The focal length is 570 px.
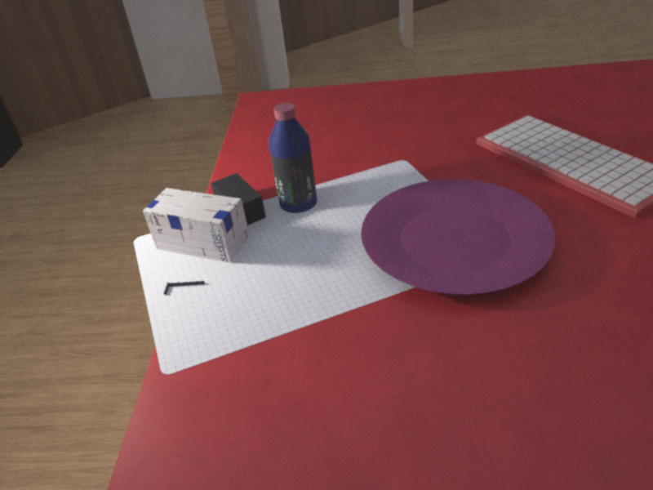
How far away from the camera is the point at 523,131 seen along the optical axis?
99.6cm

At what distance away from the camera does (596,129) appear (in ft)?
3.316

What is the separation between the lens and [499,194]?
2.802ft

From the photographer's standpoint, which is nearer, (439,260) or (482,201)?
(439,260)

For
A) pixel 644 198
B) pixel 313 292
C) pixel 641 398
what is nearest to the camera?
pixel 641 398

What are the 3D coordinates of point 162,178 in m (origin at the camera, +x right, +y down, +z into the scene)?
(-0.648, -0.263, 2.257)

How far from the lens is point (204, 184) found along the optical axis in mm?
2193

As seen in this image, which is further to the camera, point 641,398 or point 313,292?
point 313,292

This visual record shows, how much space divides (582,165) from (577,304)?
304 mm

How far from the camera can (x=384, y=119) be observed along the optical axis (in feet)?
3.668

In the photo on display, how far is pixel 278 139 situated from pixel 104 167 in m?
1.781

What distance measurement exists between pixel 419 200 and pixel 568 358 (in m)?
0.335

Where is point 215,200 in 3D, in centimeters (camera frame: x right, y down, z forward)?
(-15.9, -6.3, 81.3)

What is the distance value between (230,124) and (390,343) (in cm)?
67.3

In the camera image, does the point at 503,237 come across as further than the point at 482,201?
No

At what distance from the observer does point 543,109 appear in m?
1.088

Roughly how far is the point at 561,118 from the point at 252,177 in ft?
1.893

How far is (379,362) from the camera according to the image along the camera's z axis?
0.646 m

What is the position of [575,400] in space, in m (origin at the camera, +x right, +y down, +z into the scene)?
(0.255, 0.159, 0.583)

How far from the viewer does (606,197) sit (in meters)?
0.828

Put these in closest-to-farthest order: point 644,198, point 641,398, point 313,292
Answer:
point 641,398 < point 313,292 < point 644,198

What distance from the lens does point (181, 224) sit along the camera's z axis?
0.798 meters

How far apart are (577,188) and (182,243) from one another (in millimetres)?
595
